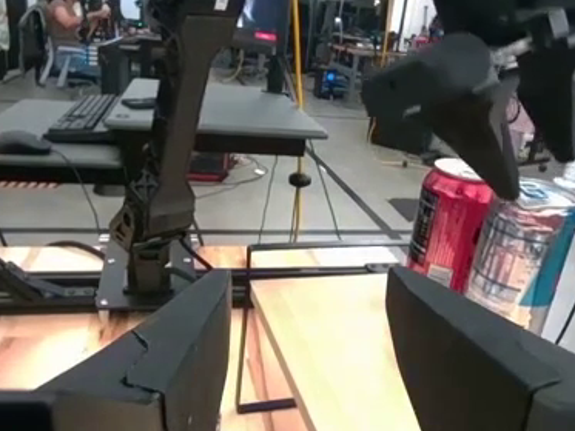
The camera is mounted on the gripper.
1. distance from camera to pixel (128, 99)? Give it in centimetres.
115.7
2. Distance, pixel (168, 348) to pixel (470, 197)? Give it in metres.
0.347
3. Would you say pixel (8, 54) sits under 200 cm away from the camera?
No
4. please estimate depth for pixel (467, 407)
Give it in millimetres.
74
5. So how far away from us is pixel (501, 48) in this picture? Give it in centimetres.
27.7
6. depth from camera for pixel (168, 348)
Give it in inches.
2.7
